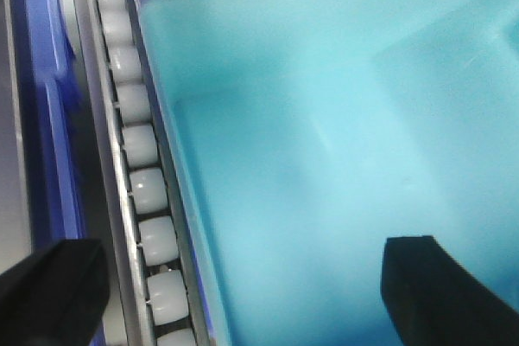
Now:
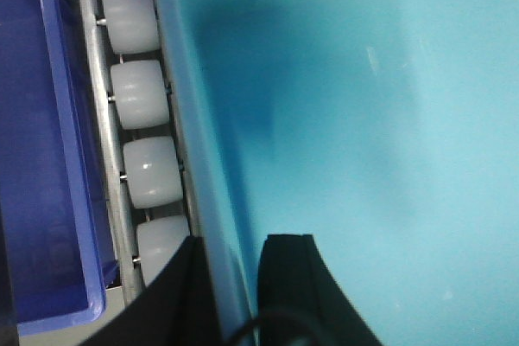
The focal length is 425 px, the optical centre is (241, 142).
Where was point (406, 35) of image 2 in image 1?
[319, 91]
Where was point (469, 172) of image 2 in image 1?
[365, 169]
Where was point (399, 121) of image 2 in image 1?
[319, 140]
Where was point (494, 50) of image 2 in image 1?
[372, 97]
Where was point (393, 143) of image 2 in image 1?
[317, 153]
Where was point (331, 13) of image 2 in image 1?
[274, 80]
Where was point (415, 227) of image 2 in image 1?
[335, 204]
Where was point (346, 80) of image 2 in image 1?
[286, 118]
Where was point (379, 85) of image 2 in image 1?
[305, 119]
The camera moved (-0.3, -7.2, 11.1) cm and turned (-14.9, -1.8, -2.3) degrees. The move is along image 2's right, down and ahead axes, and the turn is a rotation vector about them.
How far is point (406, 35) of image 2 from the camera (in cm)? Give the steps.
Match in image 1: (319, 91)
Lens distortion: small
Without the rotation = (319, 91) rotated by (14.9, 1.8, 2.3) degrees = (343, -24)
Parallax in x = 343 - 406 = -63 px
Pixels from centre = 343 - 241 = 102 px
Depth = (focal length * move right - pixels from centre * move ahead) / parallax = (425 * (-0.3) - 102 * 11.1) / (-63) = (-127.5 - 1132.2) / (-63) = -1259.7 / (-63) = 20.0 cm
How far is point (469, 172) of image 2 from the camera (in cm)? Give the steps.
Match in image 1: (365, 169)
Lens distortion: small
Without the rotation = (365, 169) rotated by (14.9, 1.8, 2.3) degrees = (383, 63)
Parallax in y = 63 - 172 = -109 px
Pixels from centre = 63 - 142 = -79 px
Depth = (focal length * move down - pixels from centre * move ahead) / parallax = (425 * (-7.2) - (-79) * 11.1) / (-109) = (-3060 - (-876.9)) / (-109) = -2183.1 / (-109) = 20.0 cm
